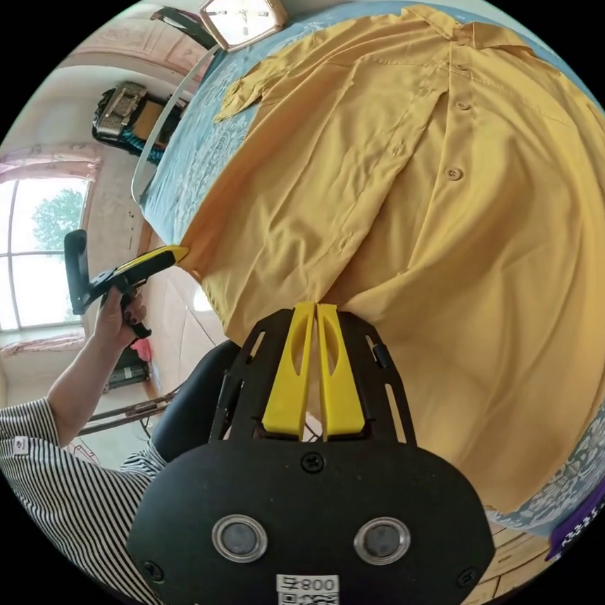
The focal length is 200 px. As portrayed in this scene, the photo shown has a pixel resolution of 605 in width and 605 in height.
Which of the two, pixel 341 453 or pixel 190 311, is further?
pixel 190 311

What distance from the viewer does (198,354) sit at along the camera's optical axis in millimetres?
1673

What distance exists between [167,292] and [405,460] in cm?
271.0

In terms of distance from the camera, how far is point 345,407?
0.063 m

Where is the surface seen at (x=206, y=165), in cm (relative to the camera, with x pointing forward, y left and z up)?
(41.7, 25.8, 36.2)

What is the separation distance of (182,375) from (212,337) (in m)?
0.990

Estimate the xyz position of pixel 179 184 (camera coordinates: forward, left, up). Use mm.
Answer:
(509, 403, 382)

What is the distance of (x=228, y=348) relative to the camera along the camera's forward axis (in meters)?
0.340

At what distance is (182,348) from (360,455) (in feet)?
7.722

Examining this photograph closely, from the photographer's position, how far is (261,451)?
0.045 metres

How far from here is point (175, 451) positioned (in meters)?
0.281

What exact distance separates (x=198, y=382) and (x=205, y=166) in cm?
52.1

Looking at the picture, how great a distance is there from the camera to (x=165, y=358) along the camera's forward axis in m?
2.319

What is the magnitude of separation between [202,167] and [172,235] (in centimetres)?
22.0

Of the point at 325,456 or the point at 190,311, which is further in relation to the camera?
the point at 190,311

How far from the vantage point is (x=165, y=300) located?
2.192 metres

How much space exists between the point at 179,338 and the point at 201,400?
2043mm

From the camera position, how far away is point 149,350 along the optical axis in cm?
278.6

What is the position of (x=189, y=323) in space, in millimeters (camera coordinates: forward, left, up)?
(1776, 1127, -201)

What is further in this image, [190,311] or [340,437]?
[190,311]

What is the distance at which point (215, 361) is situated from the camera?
1.082 feet
